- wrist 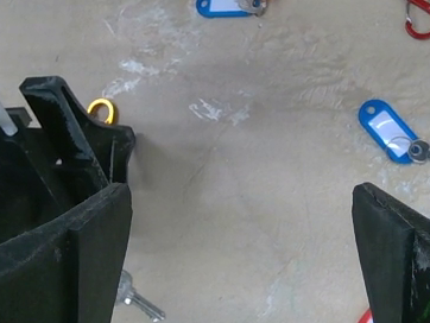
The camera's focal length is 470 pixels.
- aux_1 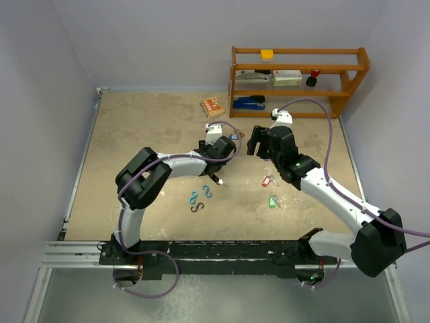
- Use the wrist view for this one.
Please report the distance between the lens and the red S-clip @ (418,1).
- 11.6 inches.
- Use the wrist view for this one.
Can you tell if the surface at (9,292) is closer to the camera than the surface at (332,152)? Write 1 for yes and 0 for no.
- 1
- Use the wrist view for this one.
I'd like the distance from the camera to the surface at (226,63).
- 13.3 inches.
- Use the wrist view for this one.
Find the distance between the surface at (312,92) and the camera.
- 12.5 inches.
